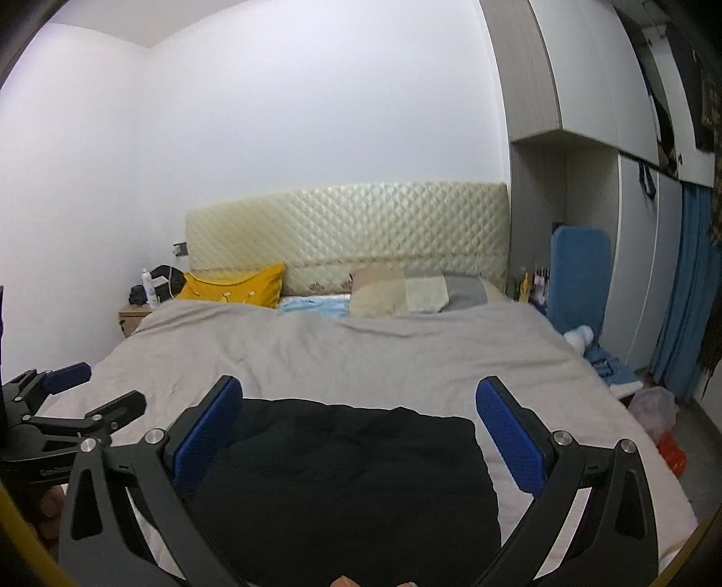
- I'm trying to tell which is farther from the camera, the spot at [211, 345] or the spot at [268, 322].
- The spot at [268, 322].
- Could you estimate how far the spot at [160, 233] is from the camera?
- 1483 millimeters.
- Distance of the spot at [381, 61] from the lens?
- 1041 millimeters.
- Find out if the spot at [459, 209] is farther than 1800 millimeters from the camera
(Y/N)
- N.
- what depth is the spot at [480, 114] at
- 1102 millimeters.
- Checking: how far is the spot at [355, 315] from my camera right now?
- 1085 millimeters.
